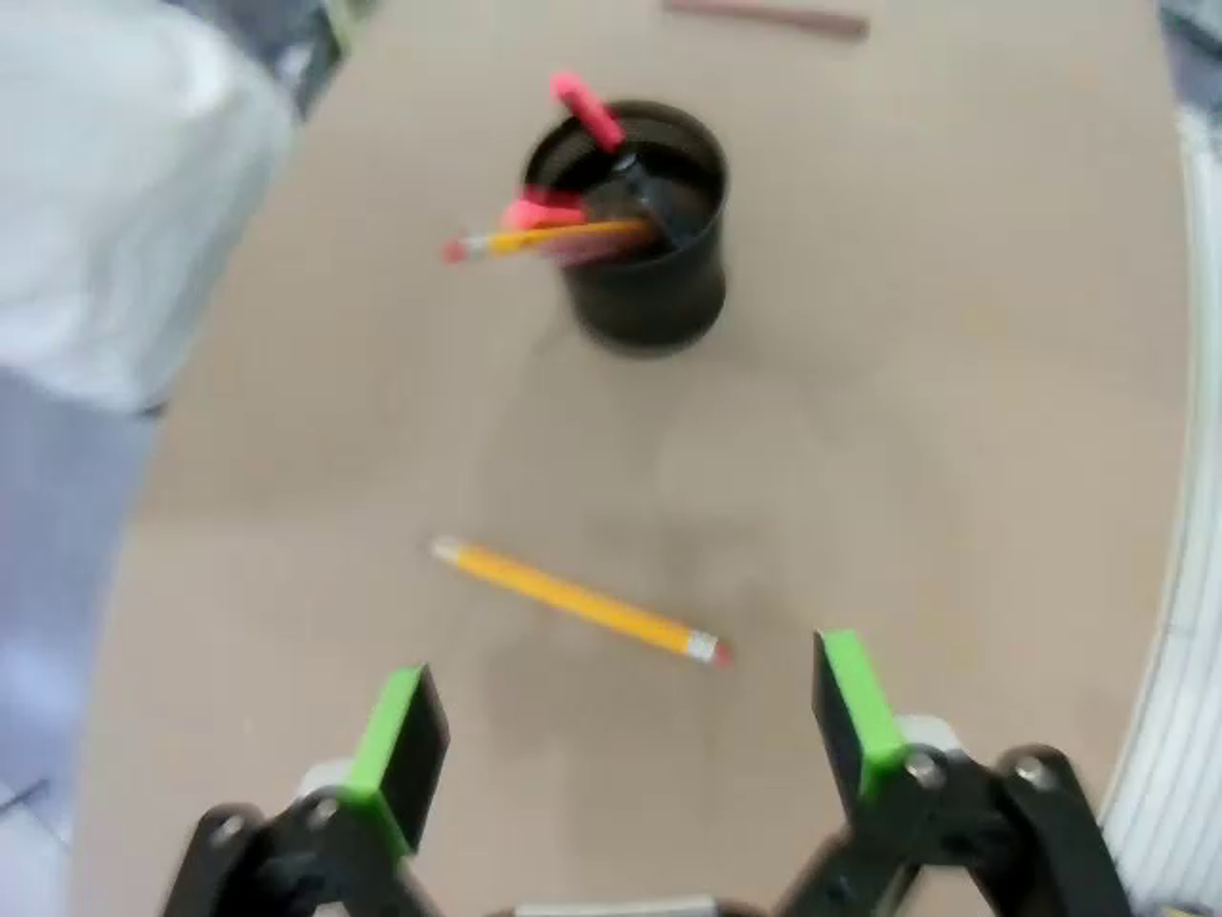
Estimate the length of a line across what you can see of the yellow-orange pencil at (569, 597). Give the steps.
Actual span ≈ 15.8 cm
Opposite edges: (432, 545), (730, 658)
Span in the image = √((730 - 432)² + (658 - 545)²) = 319 px
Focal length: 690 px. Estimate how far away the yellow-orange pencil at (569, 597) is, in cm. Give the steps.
Distance from the camera = focal length × actual span / span in the image = 690 × 15.8 / 319 = 34.2 cm
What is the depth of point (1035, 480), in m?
0.308
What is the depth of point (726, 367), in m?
0.341
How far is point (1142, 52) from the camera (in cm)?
34.7
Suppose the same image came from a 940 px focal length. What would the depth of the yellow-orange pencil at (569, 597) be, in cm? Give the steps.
Distance from the camera = focal length × actual span / span in the image = 940 × 15.8 / 319 = 46.6 cm
